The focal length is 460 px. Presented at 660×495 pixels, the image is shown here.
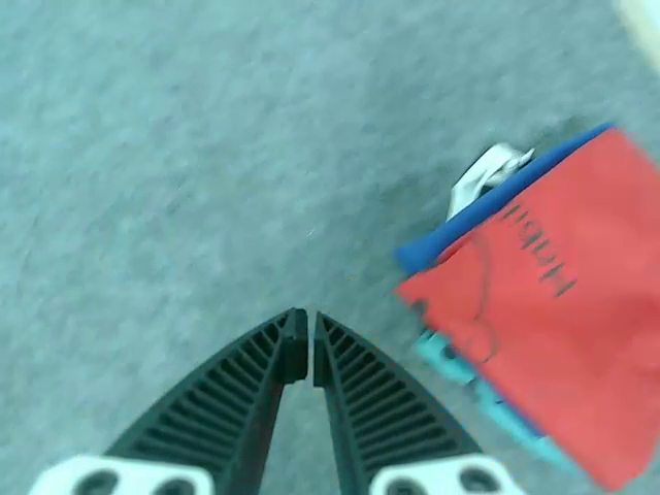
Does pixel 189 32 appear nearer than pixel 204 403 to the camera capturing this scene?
No

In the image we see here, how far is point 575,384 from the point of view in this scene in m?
0.27

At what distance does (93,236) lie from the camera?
0.32 metres

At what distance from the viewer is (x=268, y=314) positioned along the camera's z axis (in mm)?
317

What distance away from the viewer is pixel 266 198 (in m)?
0.33

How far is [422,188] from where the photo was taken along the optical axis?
346 mm

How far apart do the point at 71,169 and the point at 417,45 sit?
0.893ft

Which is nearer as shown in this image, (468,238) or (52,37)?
(468,238)

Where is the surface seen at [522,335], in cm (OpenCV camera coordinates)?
(10.6, 5.1, 27.0)

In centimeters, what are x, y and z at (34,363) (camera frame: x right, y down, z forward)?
(-19.5, 7.4, 29.7)

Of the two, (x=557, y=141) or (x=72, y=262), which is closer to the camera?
(x=72, y=262)

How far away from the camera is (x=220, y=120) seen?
340mm

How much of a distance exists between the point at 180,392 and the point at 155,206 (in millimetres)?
254

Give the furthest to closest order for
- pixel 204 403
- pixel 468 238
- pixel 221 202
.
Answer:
1. pixel 221 202
2. pixel 468 238
3. pixel 204 403

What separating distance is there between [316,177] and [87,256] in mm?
164

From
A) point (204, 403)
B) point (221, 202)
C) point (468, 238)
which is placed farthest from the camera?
point (221, 202)

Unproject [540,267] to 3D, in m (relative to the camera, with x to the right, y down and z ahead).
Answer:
(0.119, 0.012, 0.276)

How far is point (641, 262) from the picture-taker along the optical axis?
10.97 inches

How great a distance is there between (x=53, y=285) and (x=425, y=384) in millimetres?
257

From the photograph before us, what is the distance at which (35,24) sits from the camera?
1.114 feet

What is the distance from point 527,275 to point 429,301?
5.9 cm

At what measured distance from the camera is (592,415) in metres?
0.26

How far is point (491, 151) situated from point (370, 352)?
260 millimetres
